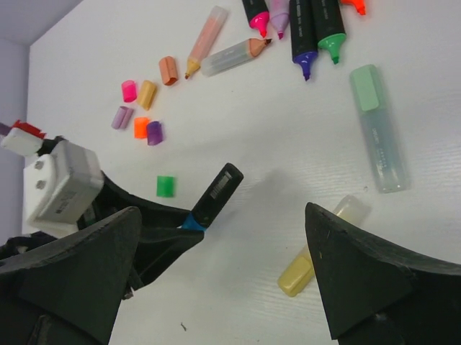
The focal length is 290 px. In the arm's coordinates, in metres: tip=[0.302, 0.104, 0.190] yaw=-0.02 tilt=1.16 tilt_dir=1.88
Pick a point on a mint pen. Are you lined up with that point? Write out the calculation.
Mint pen: pixel (365, 80)
Spot straight below the gripper: (327, 216)
Offset right in the image ≈ 0.051 m
Offset up in the image ≈ 0.119 m
Image right, in the arm's axes = (cos(yaw), sin(yaw)) = (cos(-0.02), sin(-0.02)) = (1.000, -0.020)
Image up, in the arm's axes = (-sin(yaw), cos(yaw)) = (0.020, 1.000)
Move = offset right × image right + offset up × image up = 0.051 × (1.000, -0.020) + 0.119 × (0.020, 1.000) = (0.053, 0.118) m
New position = tip + move = (0.302, 0.104) + (0.053, 0.118) = (0.355, 0.222) m
Distance to move = √(0.053² + 0.118²) = 0.129 m
Lined up (within 0.02 m)? 0.129 ≥ 0.02, so no
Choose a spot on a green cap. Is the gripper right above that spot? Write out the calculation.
Green cap: pixel (166, 182)
Spot straight below the gripper: (327, 216)
Offset right in the image ≈ -0.219 m
Offset up in the image ≈ 0.052 m
Image right, in the arm's axes = (cos(yaw), sin(yaw)) = (cos(-0.02), sin(-0.02)) = (1.000, -0.020)
Image up, in the arm's axes = (-sin(yaw), cos(yaw)) = (0.020, 1.000)
Move = offset right × image right + offset up × image up = -0.219 × (1.000, -0.020) + 0.052 × (0.020, 1.000) = (-0.218, 0.056) m
New position = tip + move = (0.302, 0.104) + (-0.218, 0.056) = (0.084, 0.160) m
Distance to move = √((-0.218)² + 0.056²) = 0.225 m
Lined up (within 0.02 m)? 0.225 ≥ 0.02, so no
